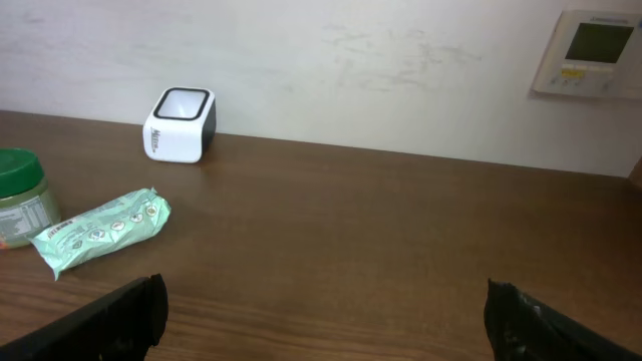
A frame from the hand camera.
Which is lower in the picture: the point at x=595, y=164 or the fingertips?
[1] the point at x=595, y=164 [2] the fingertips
[2] the fingertips
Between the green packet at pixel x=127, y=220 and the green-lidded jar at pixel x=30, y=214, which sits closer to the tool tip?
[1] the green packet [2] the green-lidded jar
[1] the green packet
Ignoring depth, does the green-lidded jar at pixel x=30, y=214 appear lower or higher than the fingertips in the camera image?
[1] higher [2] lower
[1] higher
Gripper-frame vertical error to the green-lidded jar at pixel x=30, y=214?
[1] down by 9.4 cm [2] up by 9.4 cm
[1] down by 9.4 cm
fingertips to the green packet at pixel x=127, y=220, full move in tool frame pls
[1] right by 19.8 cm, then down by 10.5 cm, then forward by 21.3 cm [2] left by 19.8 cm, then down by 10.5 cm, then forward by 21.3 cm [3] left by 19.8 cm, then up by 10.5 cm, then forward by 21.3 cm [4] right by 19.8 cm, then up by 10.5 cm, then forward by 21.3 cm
[2] left by 19.8 cm, then down by 10.5 cm, then forward by 21.3 cm
